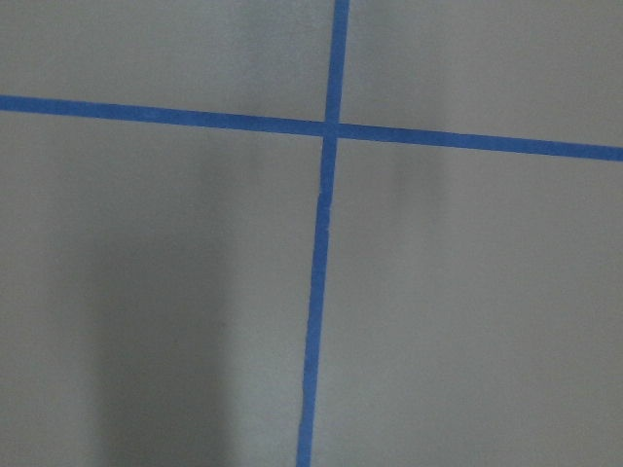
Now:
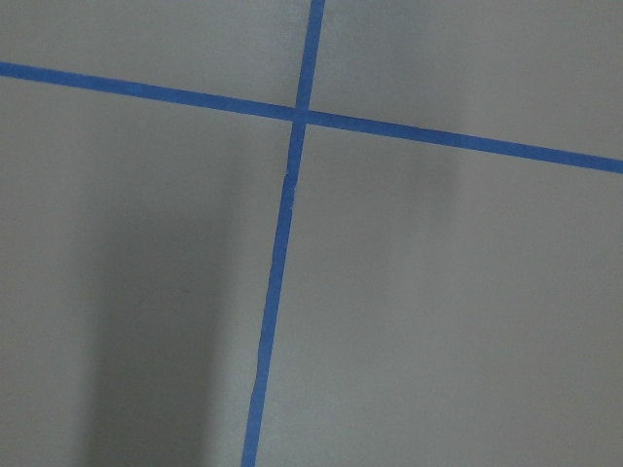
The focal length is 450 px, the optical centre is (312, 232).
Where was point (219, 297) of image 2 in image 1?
[259, 329]
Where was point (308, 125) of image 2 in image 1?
[339, 140]
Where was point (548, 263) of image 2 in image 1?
[597, 264]
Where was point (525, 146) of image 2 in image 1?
[567, 144]
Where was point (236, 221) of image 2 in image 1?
[270, 247]
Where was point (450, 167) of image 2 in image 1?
[491, 173]
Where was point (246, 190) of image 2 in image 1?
[279, 213]
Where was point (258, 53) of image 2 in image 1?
[280, 65]
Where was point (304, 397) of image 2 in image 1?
[356, 425]
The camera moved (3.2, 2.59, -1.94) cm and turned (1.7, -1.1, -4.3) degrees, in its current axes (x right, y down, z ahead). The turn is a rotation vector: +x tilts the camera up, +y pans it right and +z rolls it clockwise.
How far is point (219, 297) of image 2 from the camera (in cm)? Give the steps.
Match in image 1: (259, 329)
Lens distortion: small
Corrected for the turn = (259, 329) rotated by (-1.7, 1.1, 4.3) degrees = (260, 339)
Shift in y = 339 - 297 = 42 px
Pixels from centre = 339 - 232 = 107 px
Depth = (focal length * move down - pixels from centre * move ahead) / shift = (450 * 2.59 - 107 * (-1.94)) / 42 = (1165.5 - (-207.58)) / 42 = 1373.08 / 42 = 32.7 cm
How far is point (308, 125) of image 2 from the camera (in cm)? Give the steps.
Match in image 1: (339, 140)
Lens distortion: small
Corrected for the turn = (339, 140) rotated by (-1.7, 1.1, 4.3) degrees = (354, 156)
Shift in x = 354 - 308 = 46 px
Pixels from centre = 354 - 312 = 42 px
Depth = (focal length * move right - pixels from centre * move ahead) / shift = (450 * 3.2 - 42 * (-1.94)) / 46 = (1440 - (-81.48)) / 46 = 1521.48 / 46 = 33.1 cm
